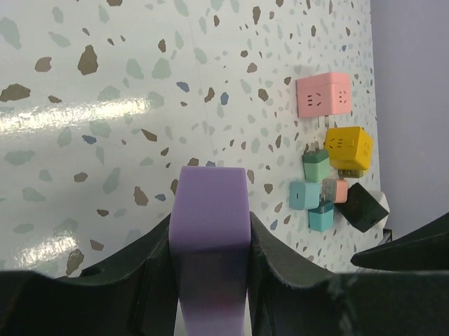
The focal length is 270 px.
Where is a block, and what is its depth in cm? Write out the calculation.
Location: (323, 94)
Opposite edges: (297, 97), (350, 91)
Size in the image = sqrt((350 - 297)**2 + (97 - 91)**2) = 53 px
True size ~ 7.8 cm
Depth = focal length * true size / size in the image = 270 * 7.8 / 53 = 39.7 cm
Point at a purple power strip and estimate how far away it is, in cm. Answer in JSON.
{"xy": [209, 234], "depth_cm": 10.3}
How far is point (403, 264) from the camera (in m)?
0.230
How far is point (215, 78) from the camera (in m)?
0.311
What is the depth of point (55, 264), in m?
0.211
